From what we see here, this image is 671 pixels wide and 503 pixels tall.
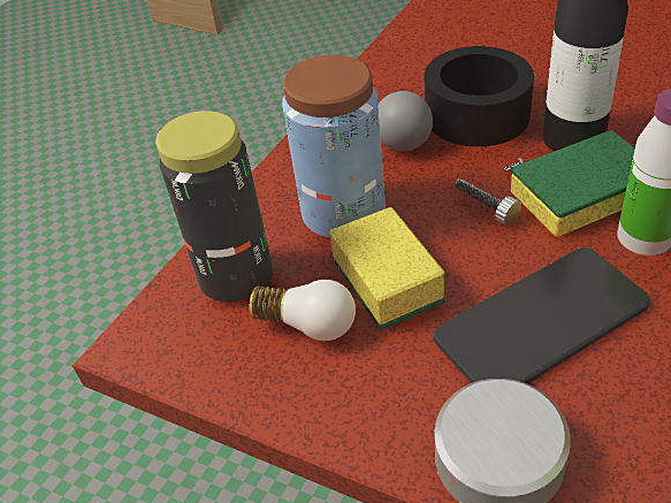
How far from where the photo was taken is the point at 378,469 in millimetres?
507

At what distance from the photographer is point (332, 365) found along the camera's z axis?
57.2 centimetres

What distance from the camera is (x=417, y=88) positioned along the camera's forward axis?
0.823 m

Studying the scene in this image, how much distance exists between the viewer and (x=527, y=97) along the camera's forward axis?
2.381ft

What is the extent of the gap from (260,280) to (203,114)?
138 millimetres

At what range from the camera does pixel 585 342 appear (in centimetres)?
55.2

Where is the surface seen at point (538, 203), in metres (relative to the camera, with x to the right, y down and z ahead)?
(0.173, -0.041, 0.648)

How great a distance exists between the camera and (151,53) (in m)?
2.617

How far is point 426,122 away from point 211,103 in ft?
5.748

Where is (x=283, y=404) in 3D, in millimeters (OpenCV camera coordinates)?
(-36, 108, 552)

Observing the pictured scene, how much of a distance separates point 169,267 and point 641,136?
0.395 meters

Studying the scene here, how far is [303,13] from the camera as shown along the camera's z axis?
2.732 meters

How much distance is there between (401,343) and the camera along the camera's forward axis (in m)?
0.579

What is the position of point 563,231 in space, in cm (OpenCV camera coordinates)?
(19.2, -1.6, 63.8)

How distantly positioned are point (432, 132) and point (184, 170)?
0.311 m

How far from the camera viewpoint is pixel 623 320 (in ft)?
1.848

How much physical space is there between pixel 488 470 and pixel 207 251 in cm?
25.9
